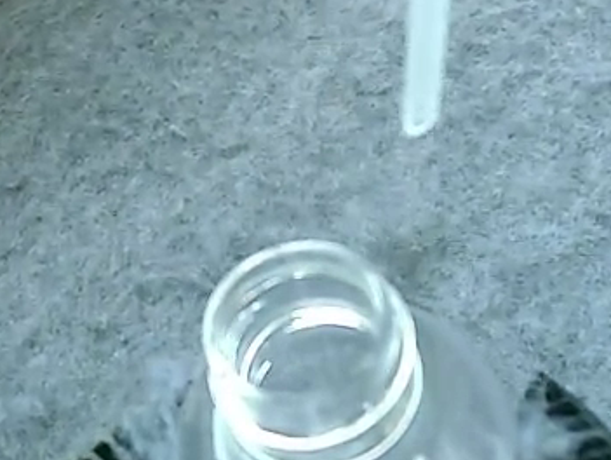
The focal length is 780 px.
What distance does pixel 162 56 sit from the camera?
1.091 feet

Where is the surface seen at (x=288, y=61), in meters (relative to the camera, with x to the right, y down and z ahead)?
(-0.007, -0.067, 0.317)

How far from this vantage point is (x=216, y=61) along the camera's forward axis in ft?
1.065

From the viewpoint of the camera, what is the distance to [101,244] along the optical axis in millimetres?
279

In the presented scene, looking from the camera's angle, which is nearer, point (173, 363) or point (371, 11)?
point (173, 363)

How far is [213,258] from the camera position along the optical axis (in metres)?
0.267

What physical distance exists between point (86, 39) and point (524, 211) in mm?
205

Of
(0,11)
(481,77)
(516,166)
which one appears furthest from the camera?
(0,11)

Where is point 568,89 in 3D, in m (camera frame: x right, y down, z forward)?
(0.090, -0.048, 0.286)

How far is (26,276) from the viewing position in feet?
0.906

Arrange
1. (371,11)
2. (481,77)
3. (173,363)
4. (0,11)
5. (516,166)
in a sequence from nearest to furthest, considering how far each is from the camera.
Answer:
(173,363), (516,166), (481,77), (371,11), (0,11)

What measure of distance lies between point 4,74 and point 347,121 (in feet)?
0.526

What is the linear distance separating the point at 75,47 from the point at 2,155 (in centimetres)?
6.3

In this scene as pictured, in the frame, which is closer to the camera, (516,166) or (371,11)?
(516,166)

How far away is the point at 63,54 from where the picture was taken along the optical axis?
345mm

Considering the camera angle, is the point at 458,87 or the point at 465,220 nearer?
the point at 465,220

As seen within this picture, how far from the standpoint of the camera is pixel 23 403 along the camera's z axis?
0.806 ft

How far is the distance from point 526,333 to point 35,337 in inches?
6.23

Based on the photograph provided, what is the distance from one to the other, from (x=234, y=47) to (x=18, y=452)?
0.181 meters

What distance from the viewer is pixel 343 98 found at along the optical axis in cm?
30.1

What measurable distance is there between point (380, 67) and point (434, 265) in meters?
0.092

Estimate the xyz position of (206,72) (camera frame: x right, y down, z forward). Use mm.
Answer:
(-41, -64, 322)

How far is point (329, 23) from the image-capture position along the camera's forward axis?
32.7cm
